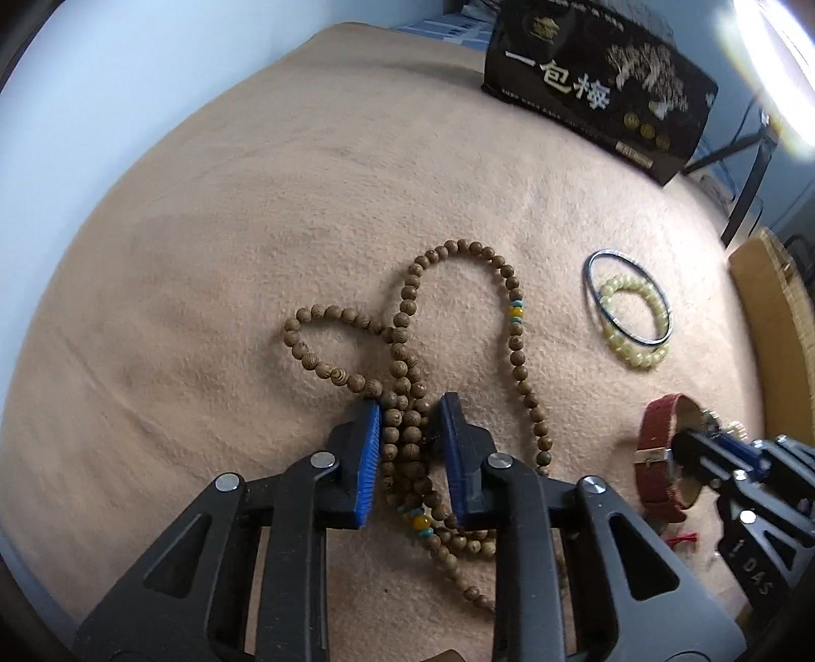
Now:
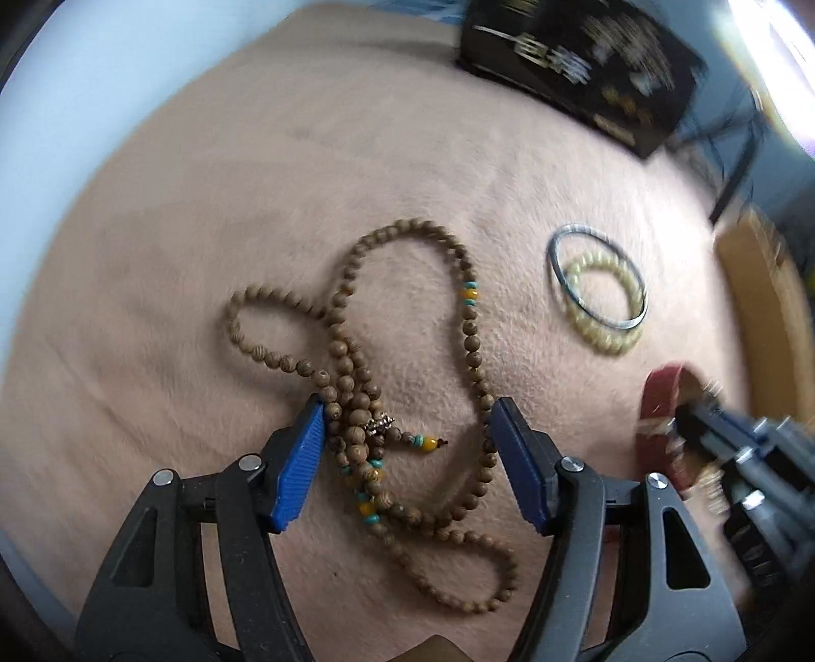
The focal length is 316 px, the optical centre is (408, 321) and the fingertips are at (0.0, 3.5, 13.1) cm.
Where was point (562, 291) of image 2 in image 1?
[597, 311]
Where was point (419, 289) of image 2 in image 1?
[471, 308]
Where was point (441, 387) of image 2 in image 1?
[487, 403]
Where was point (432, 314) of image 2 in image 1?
[483, 333]
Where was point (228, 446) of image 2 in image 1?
[278, 462]
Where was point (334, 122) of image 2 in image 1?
[372, 142]
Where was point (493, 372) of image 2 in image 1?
[541, 386]
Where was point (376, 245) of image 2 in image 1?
[429, 265]
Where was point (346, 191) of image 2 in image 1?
[393, 211]
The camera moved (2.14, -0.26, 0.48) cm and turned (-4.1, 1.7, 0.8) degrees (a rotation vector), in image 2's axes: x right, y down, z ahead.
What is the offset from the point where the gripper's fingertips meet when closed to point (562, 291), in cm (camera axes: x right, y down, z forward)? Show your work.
Same point in image 1: (597, 311)
Lens distortion: too large to triangulate
Estimated depth ≈ 15.9 cm
Right of the camera ≈ 8.5 cm
Down from the camera ≈ -1.7 cm
From the fingertips = (right, down, depth) − fingertips = (8.5, -1.7, 15.9) − (0.0, 3.5, 13.1) = (8.5, -5.2, 2.8) cm
Between the fingers? no
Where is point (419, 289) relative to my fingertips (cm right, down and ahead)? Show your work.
Same point in image 1: (471, 308)
Lens distortion: small
Corrected for the turn = (471, 308) rotated by (4.1, -1.7, -0.8) degrees = (461, 285)
Parallax in x = 461 − 419 = 42 px
Pixels from centre = 461 − 408 = 53 px
Depth = (focal length × move right − pixels from centre × move ahead) / parallax = (316 × 2.14 − 53 × 0.48) / 42 = (676.24 − 25.44) / 42 = 650.8 / 42 = 15.5 cm
Right of the camera = (x − centre x) × depth / focal length = (419 − 408) × 15.5 / 316 = 0.5 cm
Down from the camera = (y − centre y) × depth / focal length = (289 − 321) × 15.5 / 316 = -1.6 cm
From the fingertips = (right, down, depth) − fingertips = (0.5, -1.6, 15.5) − (0.0, 3.5, 13.1) = (0.5, -5.1, 2.4) cm
Between the fingers? no
